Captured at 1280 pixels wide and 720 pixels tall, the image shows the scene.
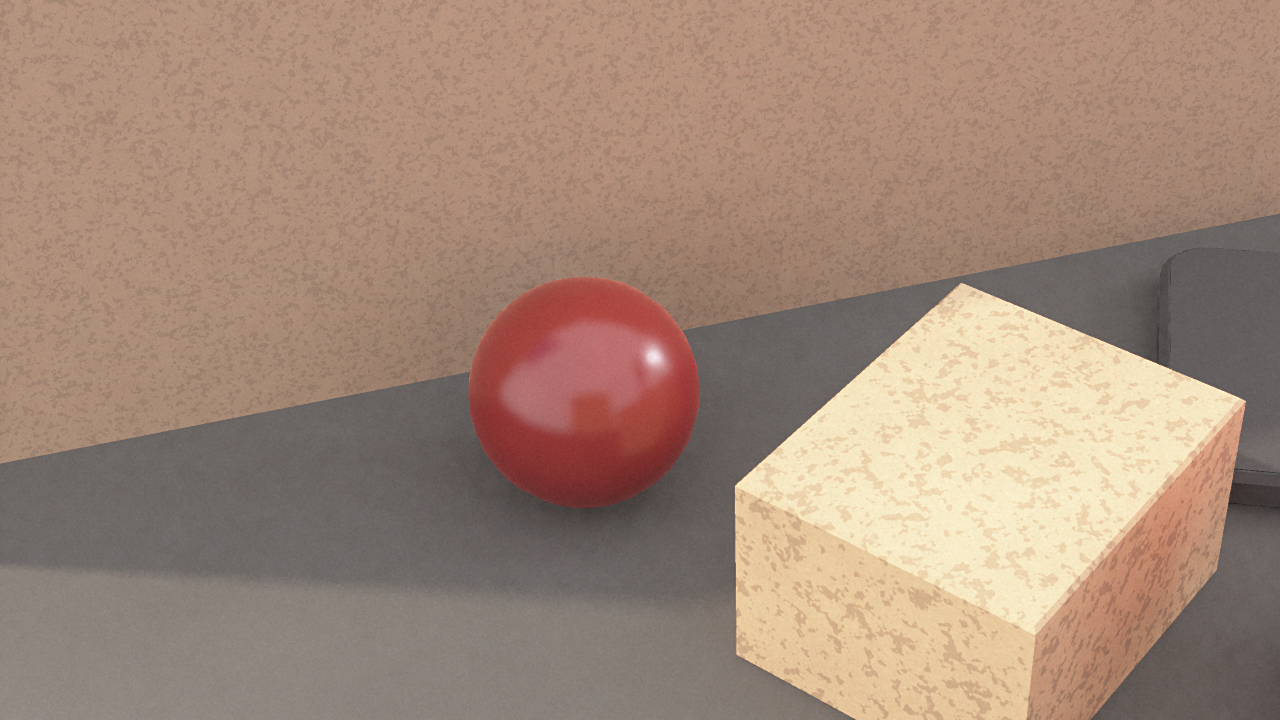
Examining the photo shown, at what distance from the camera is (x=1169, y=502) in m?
0.369

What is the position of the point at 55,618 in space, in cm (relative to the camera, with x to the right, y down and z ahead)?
(-10.5, 4.7, 40.7)

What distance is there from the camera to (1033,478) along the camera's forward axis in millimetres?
367

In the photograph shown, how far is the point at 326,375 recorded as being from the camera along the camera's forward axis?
0.450 m

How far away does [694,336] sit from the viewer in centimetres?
46.5

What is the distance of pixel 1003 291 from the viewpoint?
47.4 centimetres

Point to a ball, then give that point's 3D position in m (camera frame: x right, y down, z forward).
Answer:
[583,392], at (-0.010, 0.006, 0.397)

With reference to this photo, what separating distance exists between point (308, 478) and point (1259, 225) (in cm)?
21.2

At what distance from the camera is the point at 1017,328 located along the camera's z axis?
1.304 feet

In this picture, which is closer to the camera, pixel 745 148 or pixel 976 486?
pixel 976 486

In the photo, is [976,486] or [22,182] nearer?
[976,486]

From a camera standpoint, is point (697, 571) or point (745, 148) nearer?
point (697, 571)

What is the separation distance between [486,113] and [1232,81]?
157 millimetres

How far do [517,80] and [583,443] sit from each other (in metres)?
0.071

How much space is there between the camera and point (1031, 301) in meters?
0.471

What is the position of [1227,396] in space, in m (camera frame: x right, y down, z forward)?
(0.099, 0.006, 0.381)

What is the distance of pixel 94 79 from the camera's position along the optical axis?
39.7 centimetres

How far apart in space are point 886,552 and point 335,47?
0.450 ft
